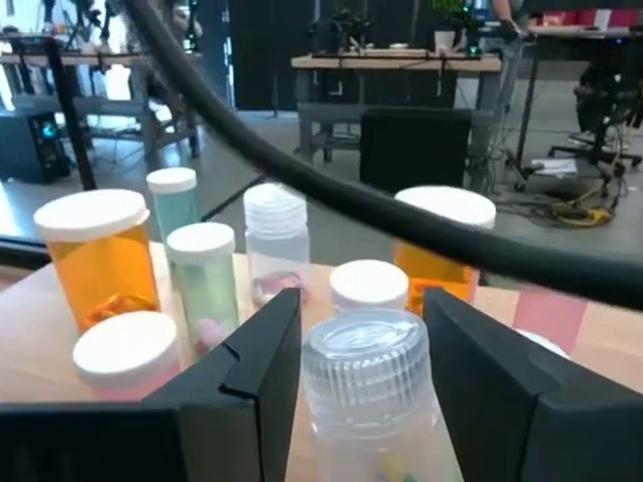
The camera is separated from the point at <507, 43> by 258.6 cm.
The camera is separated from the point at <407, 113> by 246.4 cm.
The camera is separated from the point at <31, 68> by 335.3 cm.
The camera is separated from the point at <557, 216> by 257.8 cm.
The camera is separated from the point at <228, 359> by 6.9 cm.
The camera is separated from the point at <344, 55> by 264.9 cm.
